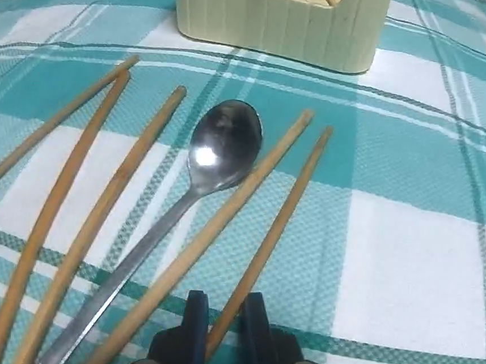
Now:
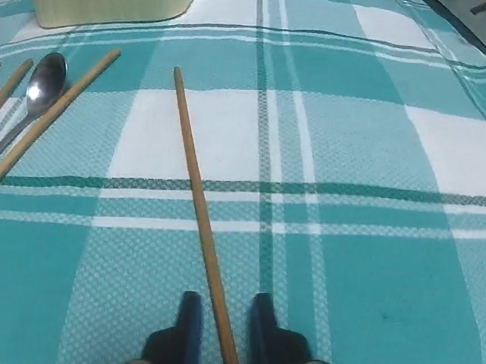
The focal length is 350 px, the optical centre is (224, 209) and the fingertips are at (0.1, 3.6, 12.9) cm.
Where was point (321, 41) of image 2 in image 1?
out of view
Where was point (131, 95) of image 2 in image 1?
[344, 196]
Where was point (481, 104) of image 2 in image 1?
out of view
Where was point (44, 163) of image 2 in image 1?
[232, 287]
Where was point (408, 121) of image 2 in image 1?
out of view
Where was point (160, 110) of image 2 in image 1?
[384, 232]
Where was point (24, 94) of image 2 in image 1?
[179, 144]
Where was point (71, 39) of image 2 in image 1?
[234, 68]
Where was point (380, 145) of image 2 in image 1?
out of view
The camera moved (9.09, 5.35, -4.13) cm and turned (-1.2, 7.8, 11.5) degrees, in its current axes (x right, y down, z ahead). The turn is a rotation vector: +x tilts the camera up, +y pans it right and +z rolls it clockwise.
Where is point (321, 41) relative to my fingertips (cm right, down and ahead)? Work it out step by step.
Same point in image 1: out of view, so can't triangulate
Estimated depth: about 25.2 cm
Right of the camera: about 7.8 cm
Down from the camera: about -13.7 cm
From the fingertips = (right, down, depth) - fingertips = (7.8, -13.7, 25.2) - (0.1, 3.6, 12.9) = (7.7, -17.3, 12.3) cm
If I closed now, would that point be between the fingertips? no
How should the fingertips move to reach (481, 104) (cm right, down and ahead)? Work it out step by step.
Same point in image 1: out of view, so can't triangulate
Estimated depth: about 21.7 cm
Right of the camera: about 20.9 cm
Down from the camera: about -8.6 cm
From the fingertips = (right, down, depth) - fingertips = (20.9, -8.6, 21.7) - (0.1, 3.6, 12.9) = (20.8, -12.2, 8.8) cm
If I closed now, would that point be between the fingertips? no
